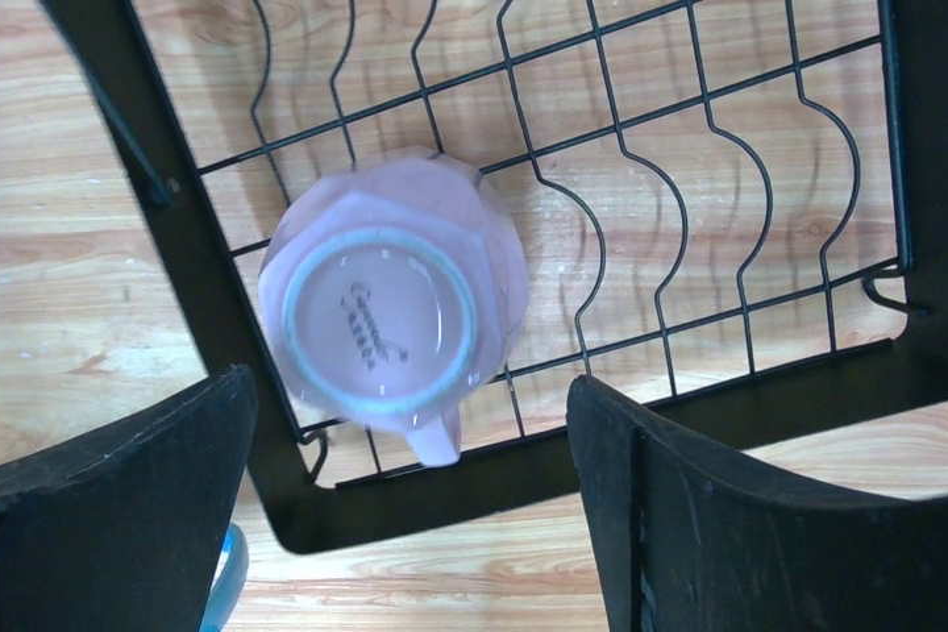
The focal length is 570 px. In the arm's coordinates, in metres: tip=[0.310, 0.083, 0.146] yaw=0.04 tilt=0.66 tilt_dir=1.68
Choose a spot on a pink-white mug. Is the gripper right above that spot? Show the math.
Pink-white mug: at (396, 295)
Spot straight below the gripper: (408, 381)
Gap right in the picture ≈ -0.001 m
Gap up in the picture ≈ 0.024 m
Picture right, in the arm's axes = (cos(yaw), sin(yaw)) = (cos(0.04), sin(0.04)) = (0.999, 0.040)
Picture up, in the arm's axes = (-sin(yaw), cos(yaw)) = (-0.040, 0.999)
Move = gap right × picture right + gap up × picture up = -0.001 × (0.999, 0.040) + 0.024 × (-0.040, 0.999) = (-0.002, 0.024) m
Goal = tip + move = (0.310, 0.083) + (-0.002, 0.024) = (0.308, 0.107) m
Length of the move = √((-0.002)² + 0.024²) = 0.024 m
Lined up (within 0.02 m)? 0.024 ≥ 0.02, so no
